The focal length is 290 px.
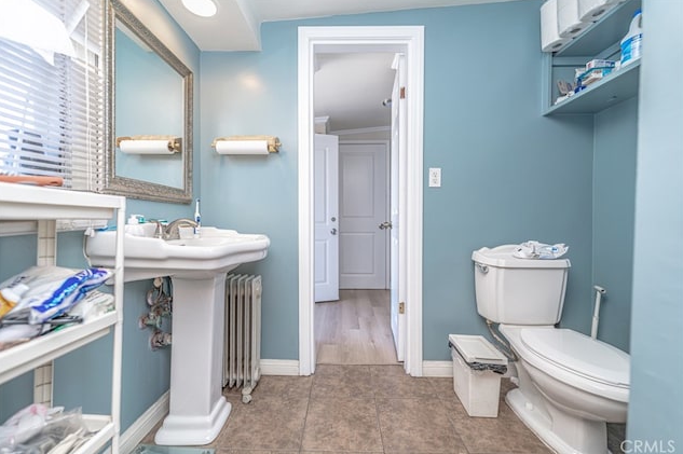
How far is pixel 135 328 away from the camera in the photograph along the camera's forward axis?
123 centimetres

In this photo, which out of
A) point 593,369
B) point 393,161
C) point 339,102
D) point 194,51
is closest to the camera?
point 593,369

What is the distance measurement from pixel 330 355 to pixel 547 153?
1858mm

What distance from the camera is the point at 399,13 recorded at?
171cm

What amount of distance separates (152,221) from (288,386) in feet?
3.69

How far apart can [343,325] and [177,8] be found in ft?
7.99

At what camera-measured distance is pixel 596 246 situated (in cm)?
168

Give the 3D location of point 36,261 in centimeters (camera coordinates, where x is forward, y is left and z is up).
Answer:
(81, 85, -10)

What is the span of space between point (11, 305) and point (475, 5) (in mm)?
2320

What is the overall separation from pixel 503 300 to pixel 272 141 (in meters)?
1.50

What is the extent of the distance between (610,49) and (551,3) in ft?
1.28

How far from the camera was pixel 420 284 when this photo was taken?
174cm

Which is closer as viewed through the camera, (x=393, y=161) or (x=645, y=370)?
(x=645, y=370)

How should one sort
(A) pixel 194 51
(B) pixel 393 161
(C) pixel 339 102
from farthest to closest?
(C) pixel 339 102 > (B) pixel 393 161 > (A) pixel 194 51

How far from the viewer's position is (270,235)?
5.80 feet

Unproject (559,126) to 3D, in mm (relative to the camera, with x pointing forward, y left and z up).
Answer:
(1691, -1259, 580)

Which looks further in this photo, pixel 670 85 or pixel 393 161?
pixel 393 161

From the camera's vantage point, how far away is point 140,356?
127 cm

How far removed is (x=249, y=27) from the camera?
153 centimetres

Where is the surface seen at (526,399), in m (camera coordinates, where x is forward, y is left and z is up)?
(1.44, -0.91, -0.85)

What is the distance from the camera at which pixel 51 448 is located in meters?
0.67

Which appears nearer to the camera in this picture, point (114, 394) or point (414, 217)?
point (114, 394)

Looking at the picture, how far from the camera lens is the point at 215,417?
4.24ft
